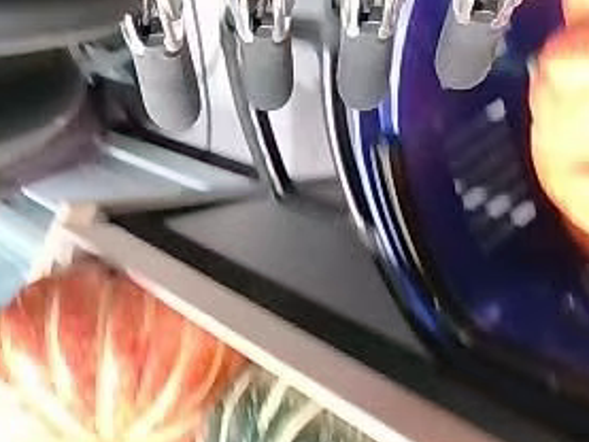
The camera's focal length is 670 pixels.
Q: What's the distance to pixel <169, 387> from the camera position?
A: about 48 cm
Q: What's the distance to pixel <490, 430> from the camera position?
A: about 37 cm
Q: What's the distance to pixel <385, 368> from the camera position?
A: about 42 cm
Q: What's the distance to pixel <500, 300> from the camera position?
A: about 44 cm
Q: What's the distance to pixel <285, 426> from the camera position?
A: about 42 cm
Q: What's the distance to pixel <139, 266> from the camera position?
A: about 53 cm
